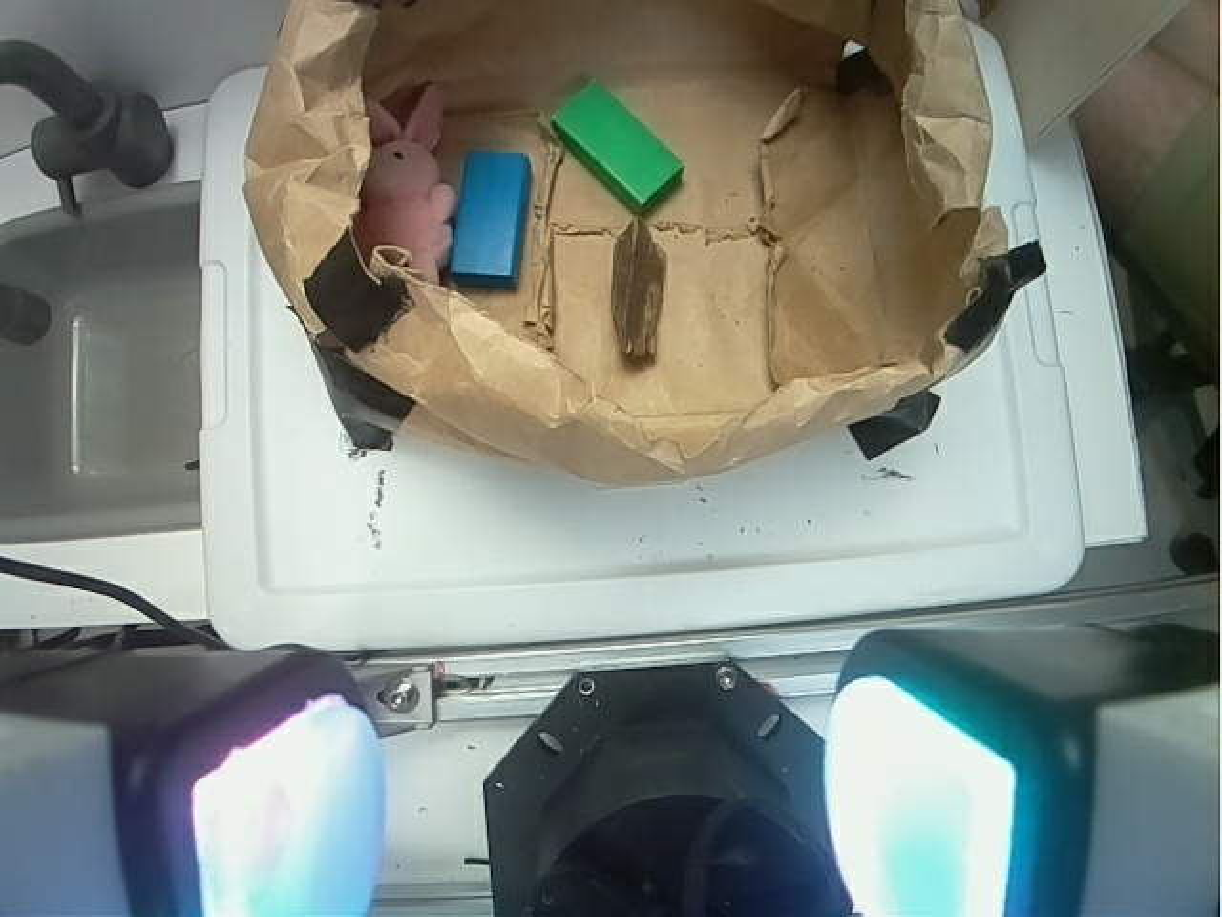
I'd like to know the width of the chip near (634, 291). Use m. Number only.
0.024

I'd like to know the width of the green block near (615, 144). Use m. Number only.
0.033

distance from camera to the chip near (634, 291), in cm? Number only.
28.7

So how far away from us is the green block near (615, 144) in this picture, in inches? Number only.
11.5

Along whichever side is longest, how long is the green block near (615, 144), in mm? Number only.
64

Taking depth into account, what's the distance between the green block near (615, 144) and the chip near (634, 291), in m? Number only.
0.072

